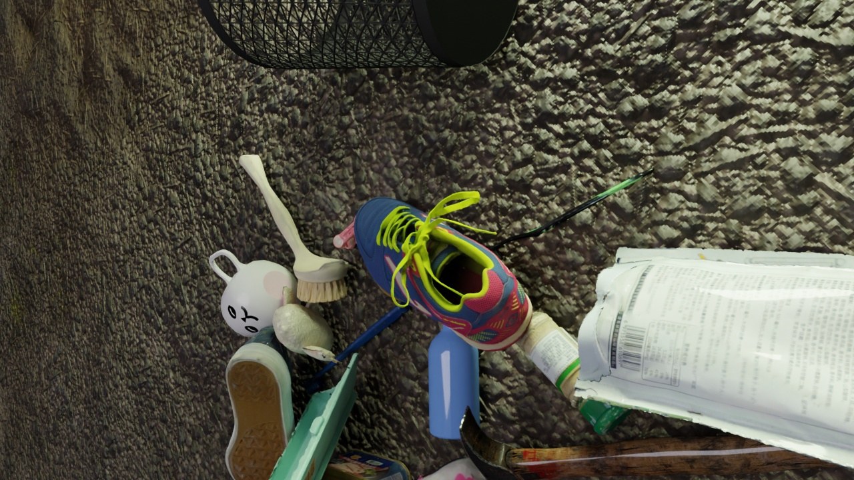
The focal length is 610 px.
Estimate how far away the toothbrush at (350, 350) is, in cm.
68.9
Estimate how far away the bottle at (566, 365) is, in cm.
50.9
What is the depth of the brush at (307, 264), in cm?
74.7
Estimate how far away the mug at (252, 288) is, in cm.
73.4
